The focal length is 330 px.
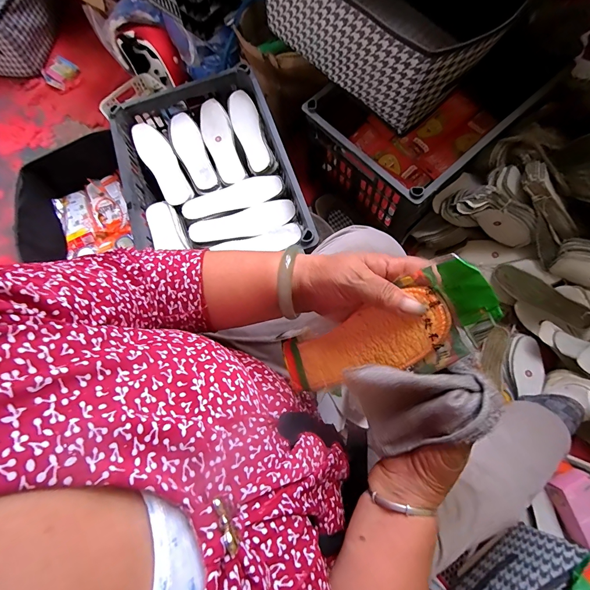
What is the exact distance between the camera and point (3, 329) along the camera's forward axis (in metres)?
0.19

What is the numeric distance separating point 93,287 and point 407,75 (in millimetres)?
598

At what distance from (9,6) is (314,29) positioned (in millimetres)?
1203

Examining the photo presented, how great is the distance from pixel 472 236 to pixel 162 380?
82.9 centimetres

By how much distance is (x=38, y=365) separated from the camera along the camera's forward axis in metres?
0.19

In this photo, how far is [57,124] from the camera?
1.17 meters

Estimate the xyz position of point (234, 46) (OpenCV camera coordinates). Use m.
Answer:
(-0.161, -0.658, 0.880)

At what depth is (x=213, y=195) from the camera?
2.477ft

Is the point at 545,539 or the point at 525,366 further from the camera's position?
the point at 525,366

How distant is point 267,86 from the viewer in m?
0.87

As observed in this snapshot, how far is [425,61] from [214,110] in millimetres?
495

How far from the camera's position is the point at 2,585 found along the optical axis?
125 mm

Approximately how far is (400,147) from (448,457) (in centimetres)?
83.5

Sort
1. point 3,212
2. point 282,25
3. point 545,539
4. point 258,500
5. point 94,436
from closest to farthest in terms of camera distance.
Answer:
1. point 94,436
2. point 258,500
3. point 545,539
4. point 282,25
5. point 3,212

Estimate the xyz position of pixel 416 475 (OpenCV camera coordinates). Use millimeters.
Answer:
(107, 159, 293)

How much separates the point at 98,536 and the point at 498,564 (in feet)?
2.16

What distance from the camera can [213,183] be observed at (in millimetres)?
760

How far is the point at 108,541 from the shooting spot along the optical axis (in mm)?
161

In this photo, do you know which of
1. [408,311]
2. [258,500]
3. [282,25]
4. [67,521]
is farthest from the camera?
[282,25]

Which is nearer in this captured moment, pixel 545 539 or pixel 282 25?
pixel 545 539

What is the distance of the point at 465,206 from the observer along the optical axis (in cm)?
71.3

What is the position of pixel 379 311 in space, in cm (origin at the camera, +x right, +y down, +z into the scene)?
(7.3, 1.4, 29.0)

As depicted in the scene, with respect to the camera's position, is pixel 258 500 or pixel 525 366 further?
pixel 525 366
